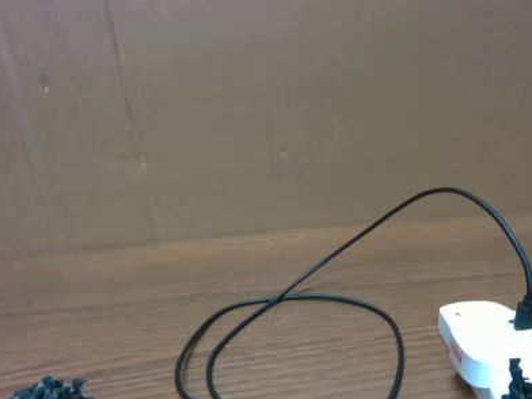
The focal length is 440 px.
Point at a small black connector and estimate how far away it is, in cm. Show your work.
Location: (529, 306)
Edge pixels: (523, 329), (531, 295)
Apparent span = √((531 - 523)² + (329 - 295)²) = 35 px
Actual span ≈ 2.4 cm
Distance = focal length × actual span / apparent span = 440 × 2.4 / 35 = 30.2 cm
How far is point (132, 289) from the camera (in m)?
0.519
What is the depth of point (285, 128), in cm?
58.5
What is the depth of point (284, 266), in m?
0.540
